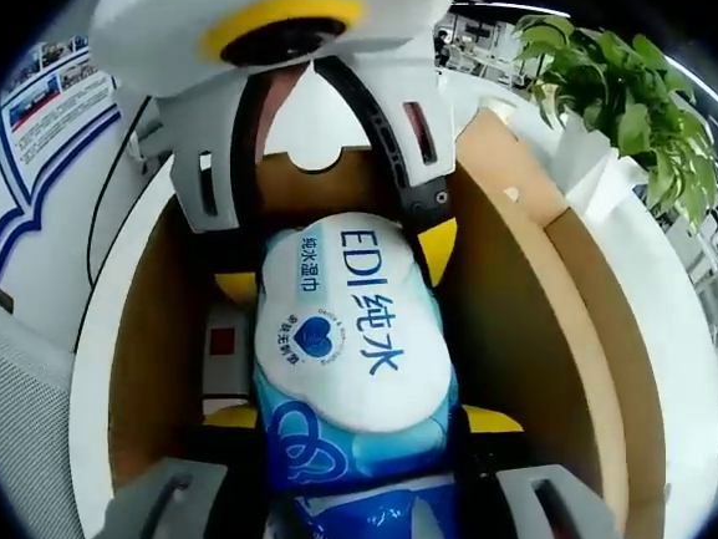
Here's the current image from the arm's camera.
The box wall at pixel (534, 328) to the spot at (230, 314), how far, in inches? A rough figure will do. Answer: About 6 inches, straight-line.
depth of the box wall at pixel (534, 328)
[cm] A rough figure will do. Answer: Looks like 8 centimetres.
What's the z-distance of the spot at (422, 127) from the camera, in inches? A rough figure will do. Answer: Close to 4 inches.
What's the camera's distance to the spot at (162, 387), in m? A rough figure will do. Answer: Close to 0.08 metres.
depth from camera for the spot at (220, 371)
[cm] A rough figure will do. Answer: 11 centimetres, roughly.
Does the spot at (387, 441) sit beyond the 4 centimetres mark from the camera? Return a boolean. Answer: True
